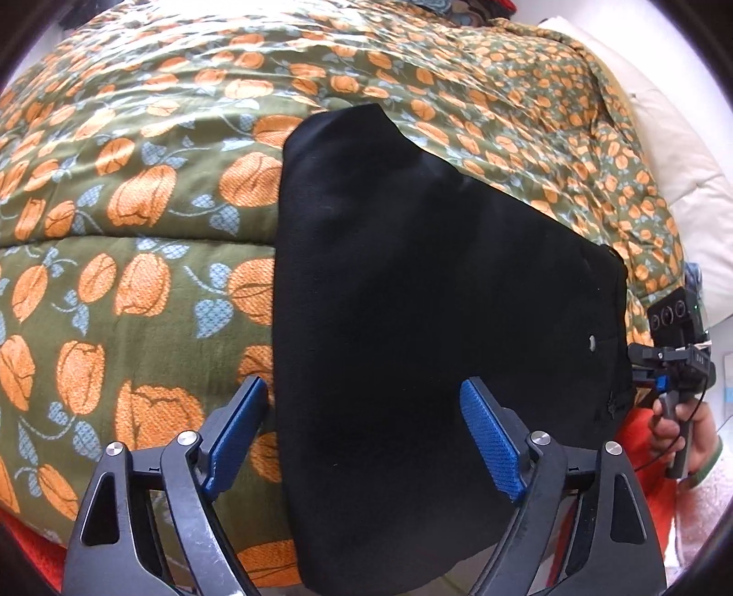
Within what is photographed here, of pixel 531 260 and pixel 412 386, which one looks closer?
pixel 412 386

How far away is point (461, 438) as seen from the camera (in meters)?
0.112

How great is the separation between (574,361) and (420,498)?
131 millimetres

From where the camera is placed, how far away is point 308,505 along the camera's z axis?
0.089 meters

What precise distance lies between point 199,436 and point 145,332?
0.069 meters

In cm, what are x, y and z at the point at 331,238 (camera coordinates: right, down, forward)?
(-1.3, -2.7, 11.8)

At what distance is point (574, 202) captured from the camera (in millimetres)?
395

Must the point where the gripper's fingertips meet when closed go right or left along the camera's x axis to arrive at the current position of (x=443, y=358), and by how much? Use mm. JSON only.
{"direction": "right", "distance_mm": 36}

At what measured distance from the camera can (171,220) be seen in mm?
130

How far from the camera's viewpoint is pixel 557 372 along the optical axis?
138 mm

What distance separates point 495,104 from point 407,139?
471 millimetres

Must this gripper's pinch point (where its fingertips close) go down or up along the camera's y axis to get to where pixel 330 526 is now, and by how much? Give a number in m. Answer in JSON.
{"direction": "down", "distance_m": 0.054}

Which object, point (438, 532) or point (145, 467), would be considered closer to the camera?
point (145, 467)

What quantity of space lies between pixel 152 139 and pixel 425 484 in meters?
0.270

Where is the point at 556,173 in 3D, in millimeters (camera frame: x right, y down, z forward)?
(357, -238, 389)

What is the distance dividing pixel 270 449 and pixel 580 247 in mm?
244

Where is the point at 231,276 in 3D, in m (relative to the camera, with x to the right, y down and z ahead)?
(-0.066, -0.013, 0.132)

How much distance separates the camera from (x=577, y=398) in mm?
135

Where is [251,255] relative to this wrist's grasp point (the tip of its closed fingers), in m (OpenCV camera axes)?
(-0.059, -0.060, 0.010)

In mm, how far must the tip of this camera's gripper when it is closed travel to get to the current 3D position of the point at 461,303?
59

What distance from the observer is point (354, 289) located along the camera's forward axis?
4.48 inches

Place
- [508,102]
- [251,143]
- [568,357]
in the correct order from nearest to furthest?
1. [568,357]
2. [251,143]
3. [508,102]

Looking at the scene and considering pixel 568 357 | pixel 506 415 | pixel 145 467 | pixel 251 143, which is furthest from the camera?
pixel 251 143

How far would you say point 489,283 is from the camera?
14.0 centimetres

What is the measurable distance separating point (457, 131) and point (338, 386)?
0.348 meters

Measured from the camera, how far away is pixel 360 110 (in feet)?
0.446

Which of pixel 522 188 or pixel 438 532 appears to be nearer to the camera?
pixel 438 532
